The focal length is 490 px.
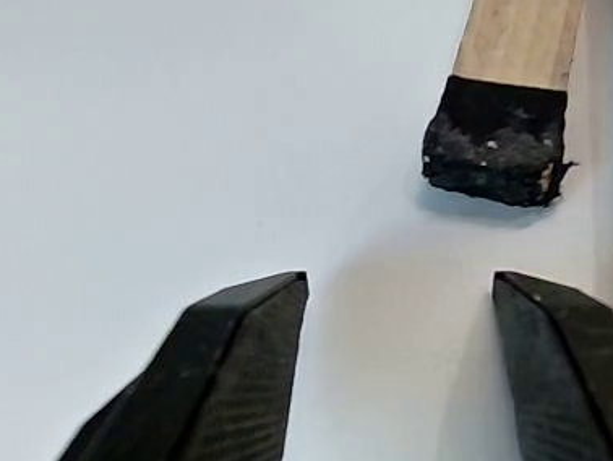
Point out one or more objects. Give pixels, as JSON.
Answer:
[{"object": "table", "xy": [111, 23]}]

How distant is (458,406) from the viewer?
3.61 inches

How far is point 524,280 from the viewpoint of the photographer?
0.258ft

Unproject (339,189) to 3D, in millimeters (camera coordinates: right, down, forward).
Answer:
(8, -10, 123)

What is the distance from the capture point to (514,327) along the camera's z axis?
0.077 m

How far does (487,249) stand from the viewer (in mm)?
106

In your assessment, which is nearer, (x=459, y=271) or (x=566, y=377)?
(x=566, y=377)

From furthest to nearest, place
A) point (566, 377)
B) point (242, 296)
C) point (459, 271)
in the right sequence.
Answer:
point (459, 271)
point (242, 296)
point (566, 377)

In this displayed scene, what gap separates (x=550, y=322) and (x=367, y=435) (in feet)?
0.151

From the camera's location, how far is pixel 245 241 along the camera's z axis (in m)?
0.123

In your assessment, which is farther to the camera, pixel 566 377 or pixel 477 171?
pixel 477 171

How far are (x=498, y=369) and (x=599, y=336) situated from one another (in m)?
0.037

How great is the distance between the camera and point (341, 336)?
106 millimetres

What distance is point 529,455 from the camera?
0.069 m

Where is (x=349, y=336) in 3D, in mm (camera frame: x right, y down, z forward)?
(9, 23, 105)

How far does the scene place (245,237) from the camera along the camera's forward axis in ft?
0.404

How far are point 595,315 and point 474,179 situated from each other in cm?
4.7

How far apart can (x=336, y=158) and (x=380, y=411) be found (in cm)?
6.3
